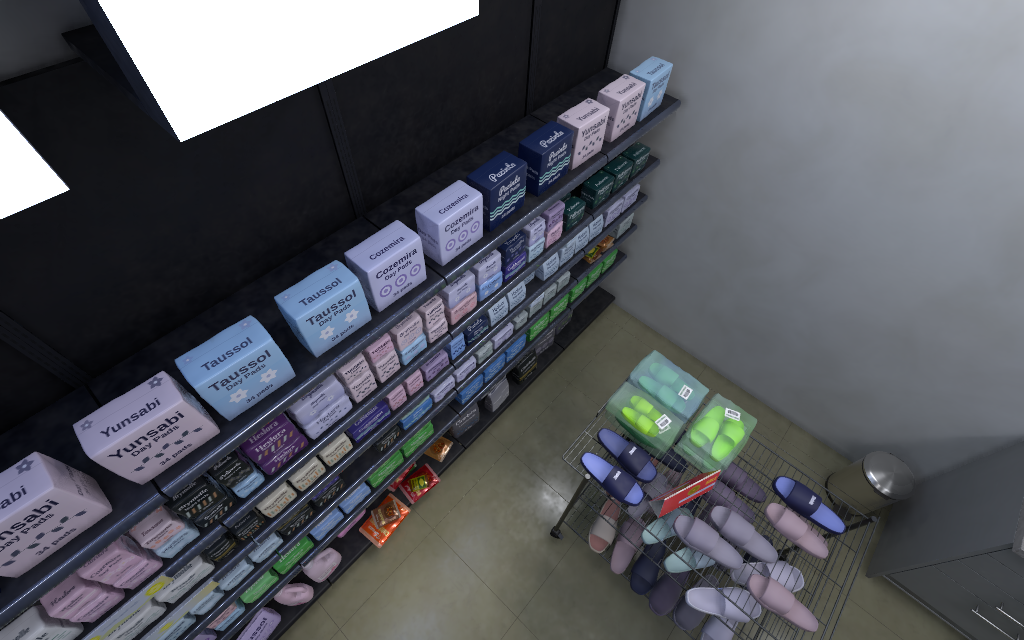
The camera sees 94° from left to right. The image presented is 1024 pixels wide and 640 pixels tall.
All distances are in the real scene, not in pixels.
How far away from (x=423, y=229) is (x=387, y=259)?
21.1 centimetres

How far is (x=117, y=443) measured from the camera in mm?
1001

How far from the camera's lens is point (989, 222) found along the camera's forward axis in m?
1.752

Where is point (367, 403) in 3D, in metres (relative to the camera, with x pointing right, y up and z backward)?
(-0.491, -0.284, -1.625)

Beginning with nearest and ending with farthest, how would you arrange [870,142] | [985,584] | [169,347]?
[169,347], [870,142], [985,584]

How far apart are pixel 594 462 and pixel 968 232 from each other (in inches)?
65.96

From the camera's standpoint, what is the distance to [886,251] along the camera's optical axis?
2.046 m

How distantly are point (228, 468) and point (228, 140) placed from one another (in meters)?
0.864

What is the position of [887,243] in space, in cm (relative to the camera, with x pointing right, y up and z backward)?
(158.9, 32.4, -202.5)

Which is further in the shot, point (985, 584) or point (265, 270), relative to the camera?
point (985, 584)

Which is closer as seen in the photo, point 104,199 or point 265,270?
point 104,199

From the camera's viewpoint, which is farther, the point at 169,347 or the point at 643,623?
the point at 643,623

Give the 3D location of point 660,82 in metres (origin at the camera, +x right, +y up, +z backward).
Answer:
(0.634, 1.013, -2.041)

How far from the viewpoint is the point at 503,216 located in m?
1.674

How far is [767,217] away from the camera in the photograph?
2.315 metres

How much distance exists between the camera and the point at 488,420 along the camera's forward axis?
282.1 centimetres

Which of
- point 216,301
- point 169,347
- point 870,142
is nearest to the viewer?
point 169,347

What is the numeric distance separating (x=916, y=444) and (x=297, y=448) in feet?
9.784

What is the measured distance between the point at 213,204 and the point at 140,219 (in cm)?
16.9

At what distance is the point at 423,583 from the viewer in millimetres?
2404

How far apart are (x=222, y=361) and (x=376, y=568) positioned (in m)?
1.759

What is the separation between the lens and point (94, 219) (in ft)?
3.552

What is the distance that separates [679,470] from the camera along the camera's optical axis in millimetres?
2170
